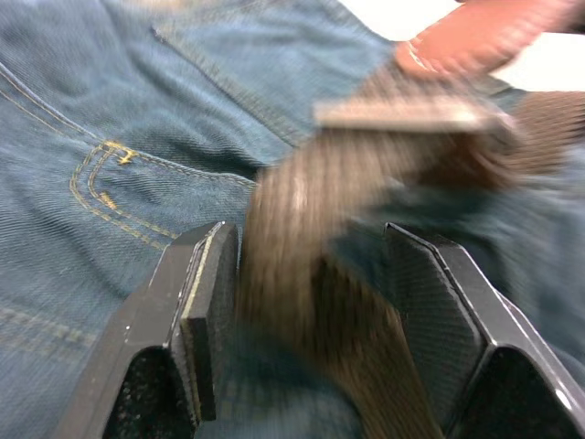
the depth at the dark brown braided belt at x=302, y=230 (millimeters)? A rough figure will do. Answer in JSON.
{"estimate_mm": 84}
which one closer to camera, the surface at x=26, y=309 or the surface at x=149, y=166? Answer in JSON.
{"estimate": "surface at x=26, y=309"}
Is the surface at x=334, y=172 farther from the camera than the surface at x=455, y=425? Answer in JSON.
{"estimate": true}
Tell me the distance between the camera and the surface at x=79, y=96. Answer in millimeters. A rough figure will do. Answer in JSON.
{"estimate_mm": 181}
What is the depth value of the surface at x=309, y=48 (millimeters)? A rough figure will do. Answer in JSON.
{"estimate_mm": 261}
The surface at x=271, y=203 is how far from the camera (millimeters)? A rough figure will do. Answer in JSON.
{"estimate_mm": 89}
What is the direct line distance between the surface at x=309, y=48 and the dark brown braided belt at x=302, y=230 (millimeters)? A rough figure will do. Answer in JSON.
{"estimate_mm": 218}
